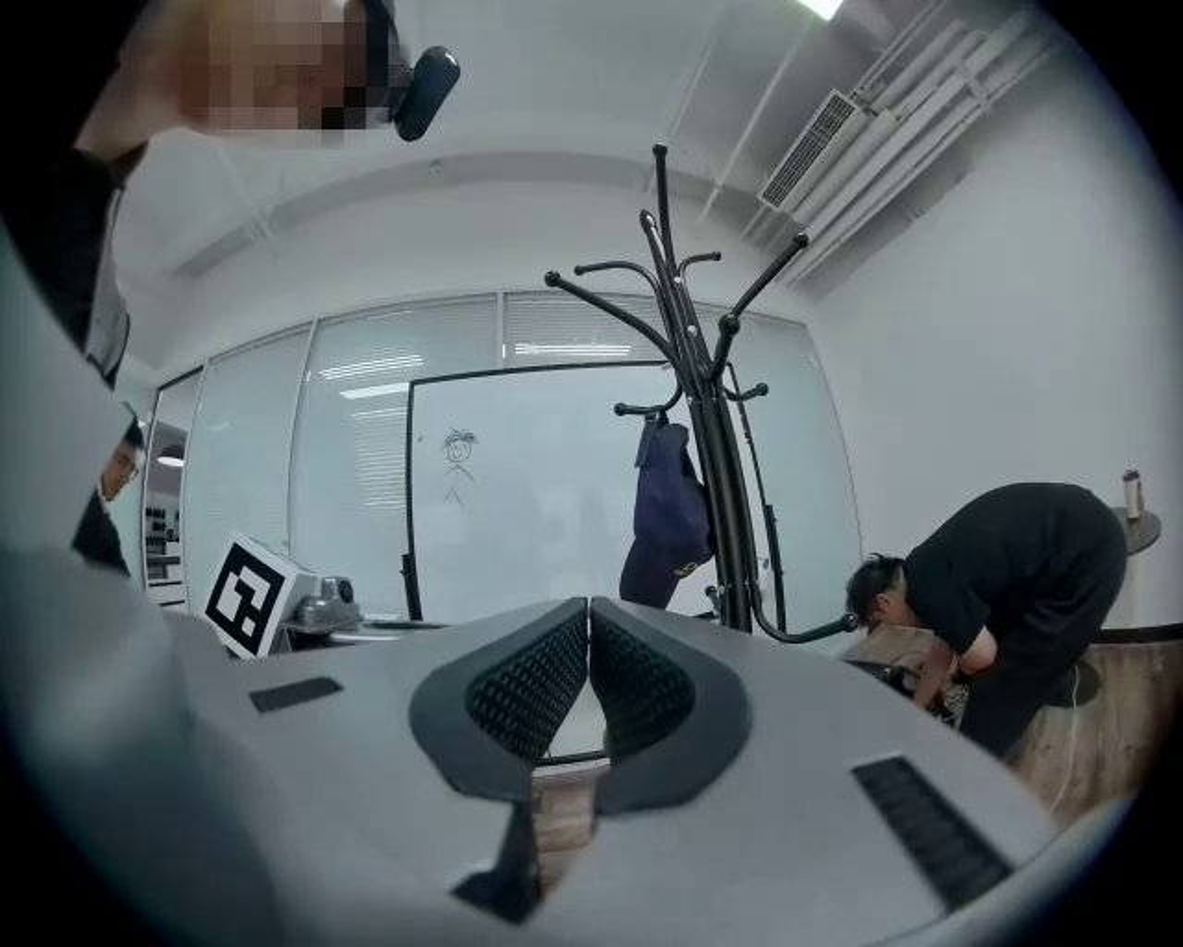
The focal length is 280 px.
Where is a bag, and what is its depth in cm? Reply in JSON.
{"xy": [668, 515], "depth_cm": 31.0}
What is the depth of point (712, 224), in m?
1.746
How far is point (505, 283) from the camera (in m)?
1.340
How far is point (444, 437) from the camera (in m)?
0.822
